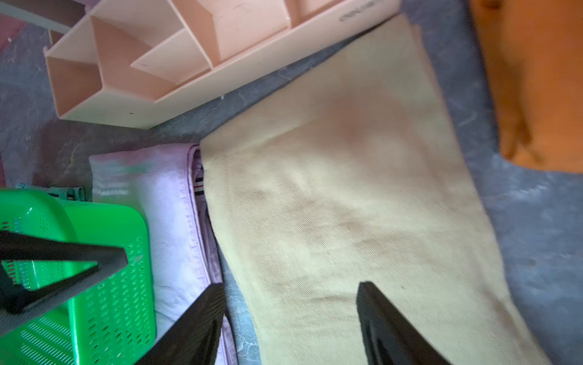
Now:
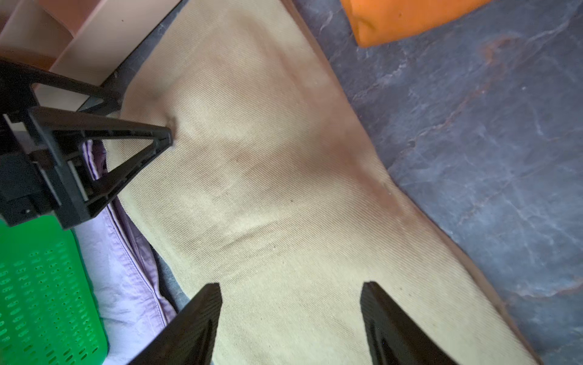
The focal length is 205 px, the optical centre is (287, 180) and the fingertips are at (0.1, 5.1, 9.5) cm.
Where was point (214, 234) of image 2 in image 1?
[304, 284]
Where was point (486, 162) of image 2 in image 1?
out of view
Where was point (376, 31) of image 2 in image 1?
[542, 164]
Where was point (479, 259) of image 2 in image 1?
out of view
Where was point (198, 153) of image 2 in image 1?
[304, 205]
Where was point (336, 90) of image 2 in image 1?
[480, 204]
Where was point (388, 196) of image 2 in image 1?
[507, 315]
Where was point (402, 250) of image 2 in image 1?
out of view
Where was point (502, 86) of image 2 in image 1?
out of view
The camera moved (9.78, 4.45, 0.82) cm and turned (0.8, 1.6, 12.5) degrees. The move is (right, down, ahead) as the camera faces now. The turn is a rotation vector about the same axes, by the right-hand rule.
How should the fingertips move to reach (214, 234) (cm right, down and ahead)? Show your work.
Match in image 1: (304, 284)
Lens distortion: small
Corrected for the turn = (304, 284) rotated by (-0.8, -1.6, -12.5) degrees = (321, 282)
Parallax in x = 321 − 214 = 107 px
Pixels from centre = 321 − 287 = 34 px
Depth = (focal length × move right − pixels from centre × move ahead) ÷ parallax = (205 × 9.78 − 34 × 0.82) ÷ 107 = (2004.9 − 27.88) ÷ 107 = 1977.02 ÷ 107 = 18.5 cm
Right of the camera ≈ -6.6 cm
Down from the camera ≈ 4.5 cm
Offset = (right, down, depth) − fingertips = (-6.6, 4.5, 18.5) − (0.1, 5.1, 9.5) = (-6.7, -0.6, 9.0) cm
Between the fingers? no
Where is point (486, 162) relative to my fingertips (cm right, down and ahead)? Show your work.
Match in image 1: out of view, so can't triangulate
Depth by eye ≈ 13.9 cm
Right of the camera ≈ 13.6 cm
Down from the camera ≈ -1.1 cm
Offset = (right, down, depth) − fingertips = (13.6, -1.1, 13.9) − (0.1, 5.1, 9.5) = (13.5, -6.2, 4.4) cm
Between the fingers? no
